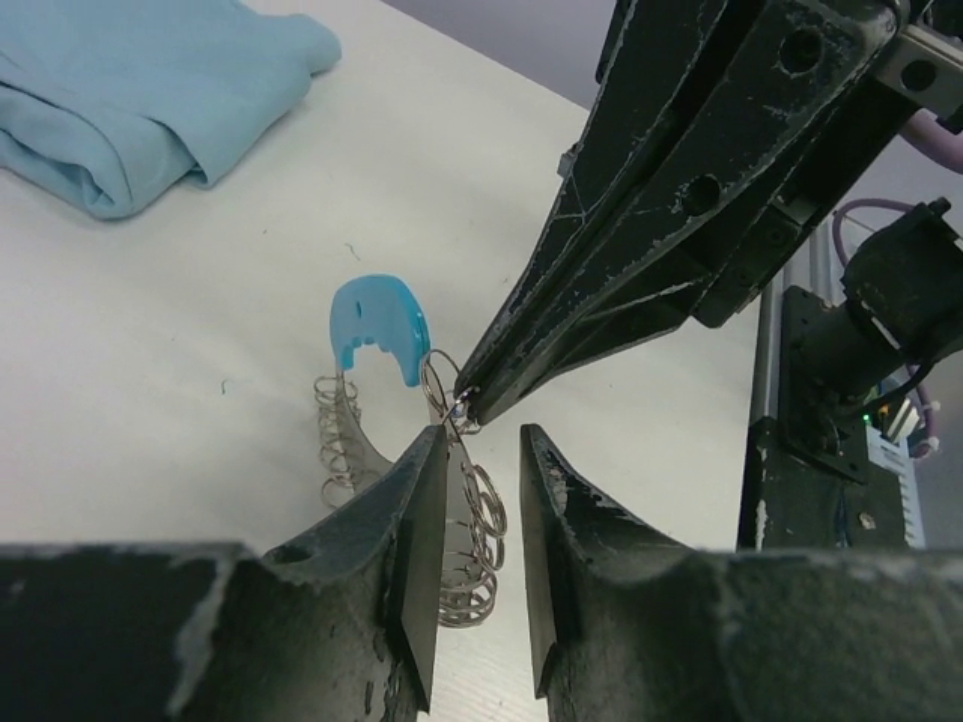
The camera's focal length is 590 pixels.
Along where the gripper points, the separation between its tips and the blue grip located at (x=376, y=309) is sixty millimetres.
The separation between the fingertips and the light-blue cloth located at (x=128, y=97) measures three hundred sixty-four millimetres.
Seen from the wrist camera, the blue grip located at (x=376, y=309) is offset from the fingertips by thirty-six millimetres to the left.
